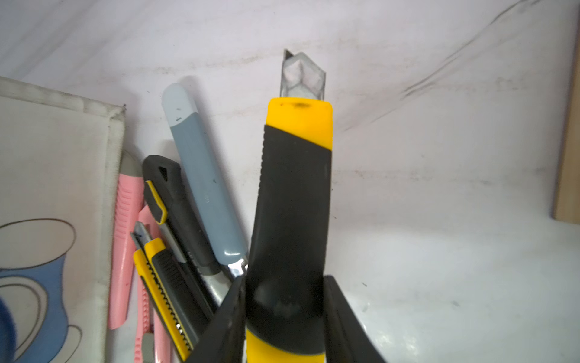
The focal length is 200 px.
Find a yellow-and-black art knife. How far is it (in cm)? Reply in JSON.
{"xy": [295, 188], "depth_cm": 8.8}
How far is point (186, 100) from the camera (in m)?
0.17
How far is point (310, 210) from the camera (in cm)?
8.7
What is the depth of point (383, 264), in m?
0.14
